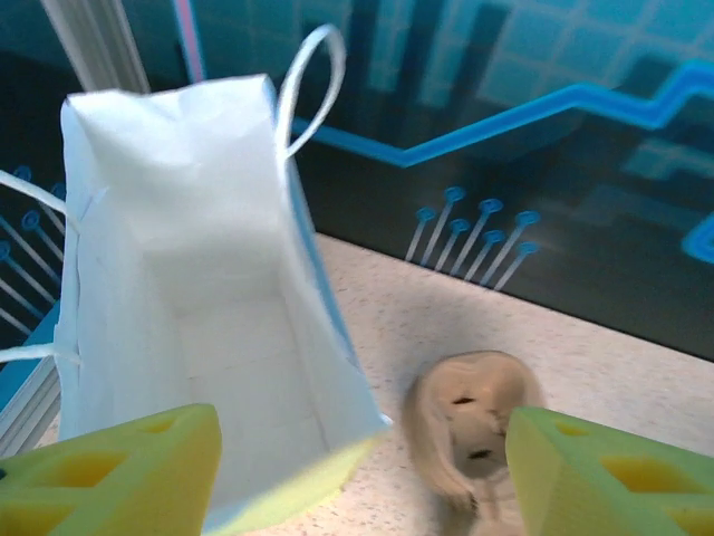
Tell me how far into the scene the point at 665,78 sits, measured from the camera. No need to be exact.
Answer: About 11 inches from the camera.
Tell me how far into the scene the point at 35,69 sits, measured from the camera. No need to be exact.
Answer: About 14 inches from the camera.
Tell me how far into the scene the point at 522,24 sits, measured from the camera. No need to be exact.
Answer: About 11 inches from the camera.
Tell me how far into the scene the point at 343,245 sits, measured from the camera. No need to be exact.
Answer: About 21 inches from the camera.
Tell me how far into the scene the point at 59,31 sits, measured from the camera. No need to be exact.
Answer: About 14 inches from the camera.
